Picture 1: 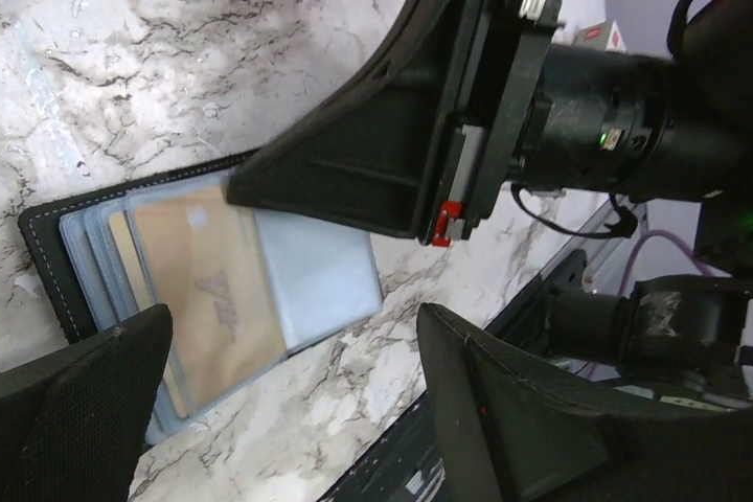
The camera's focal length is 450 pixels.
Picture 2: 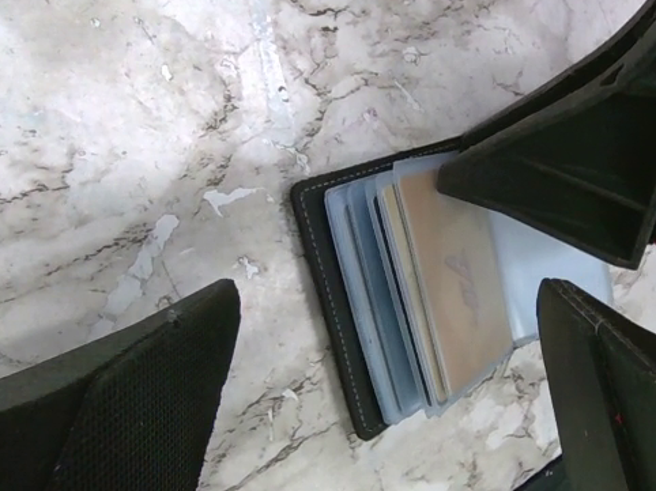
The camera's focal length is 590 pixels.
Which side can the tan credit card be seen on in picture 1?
Left.
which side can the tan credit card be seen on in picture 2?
Right.
